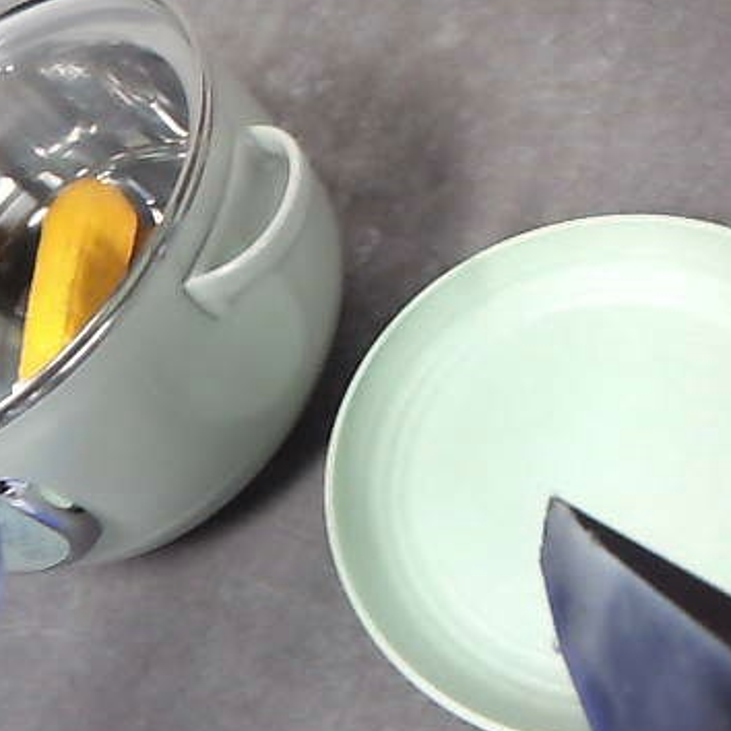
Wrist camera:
(1) In a mirrored copy of the camera image, which side of the yellow corn would the steamer appear on: right or left?
A) right B) left
Solution: B
(2) If this photo were flipped horizontally, would the yellow corn appear on the left or right side of the gripper?
A) left B) right
Solution: B
(3) If the camera pans left, does the steamer leave the frame later or earlier than whatever is at the centre right now?
A) earlier B) later
Solution: B
(4) Would the plate @ 626,467 sit on the left once the photo is rotated through 180 degrees?
A) no B) yes
Solution: B
